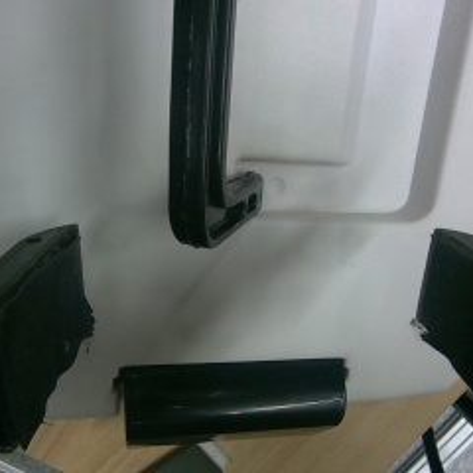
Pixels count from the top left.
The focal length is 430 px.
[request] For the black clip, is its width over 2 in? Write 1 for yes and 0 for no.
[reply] 0
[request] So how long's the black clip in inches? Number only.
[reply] 3
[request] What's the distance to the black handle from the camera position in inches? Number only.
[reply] 3
